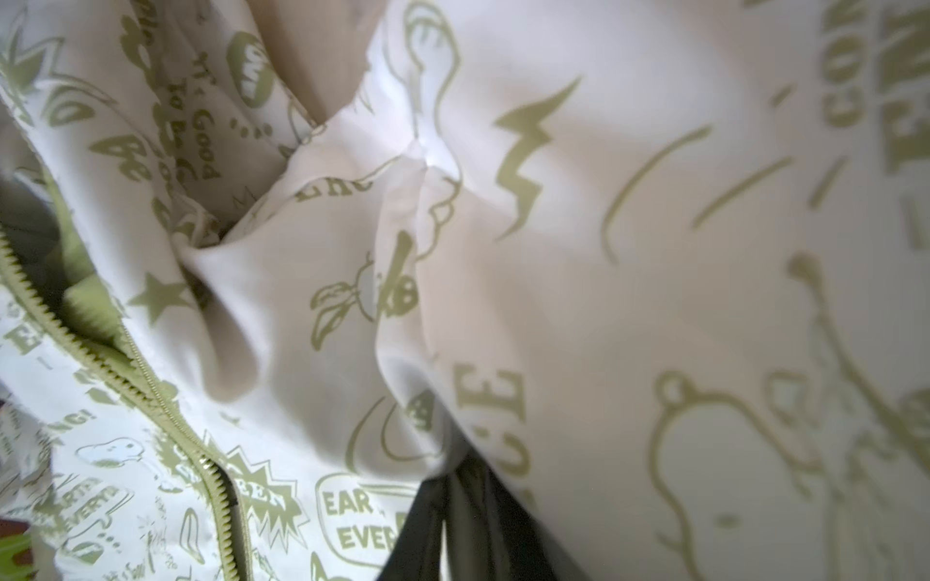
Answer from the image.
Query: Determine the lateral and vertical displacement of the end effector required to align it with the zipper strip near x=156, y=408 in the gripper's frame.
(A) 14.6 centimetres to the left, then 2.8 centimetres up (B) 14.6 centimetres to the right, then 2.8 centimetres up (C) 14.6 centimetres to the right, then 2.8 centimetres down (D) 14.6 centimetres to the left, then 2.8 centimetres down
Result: (D) 14.6 centimetres to the left, then 2.8 centimetres down
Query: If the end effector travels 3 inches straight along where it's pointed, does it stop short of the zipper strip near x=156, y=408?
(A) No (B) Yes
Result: (A) No
